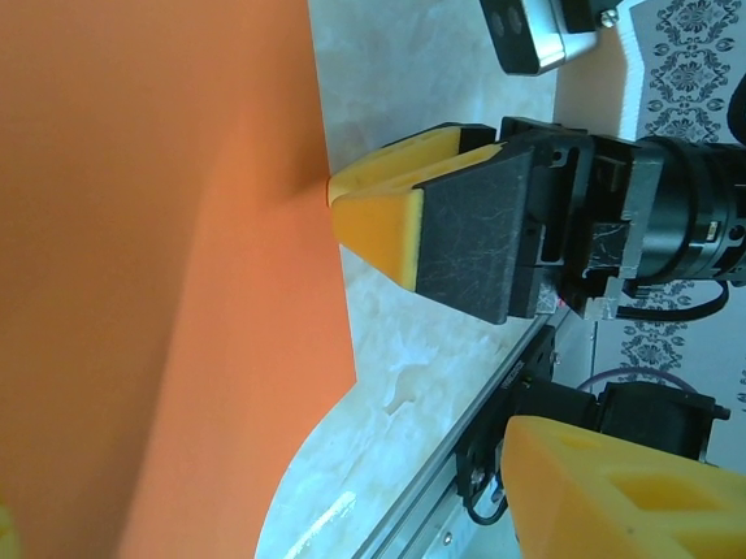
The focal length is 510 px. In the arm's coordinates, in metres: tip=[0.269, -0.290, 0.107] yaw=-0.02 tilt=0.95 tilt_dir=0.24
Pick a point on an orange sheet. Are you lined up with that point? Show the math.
Orange sheet: at (137, 280)
Spot straight below the gripper: (83, 321)
Error right in the image: about 0.018 m
Error up in the image: about 0.008 m
Image right, in the arm's axes = (cos(yaw), sin(yaw)) = (cos(-0.02), sin(-0.02)) = (1.000, -0.020)
Image up, in the arm's axes = (-sin(yaw), cos(yaw)) = (0.020, 1.000)
Move = error right * image right + error up * image up = 0.018 * (1.000, -0.020) + 0.008 * (0.020, 1.000) = (0.018, 0.008) m
New position = tip + move = (0.269, -0.290) + (0.018, 0.008) = (0.287, -0.282) m
Distance to move = sqrt(0.018^2 + 0.008^2) = 0.01970 m
Lined up (within 0.02 m)? 0.01970 < 0.02, so yes
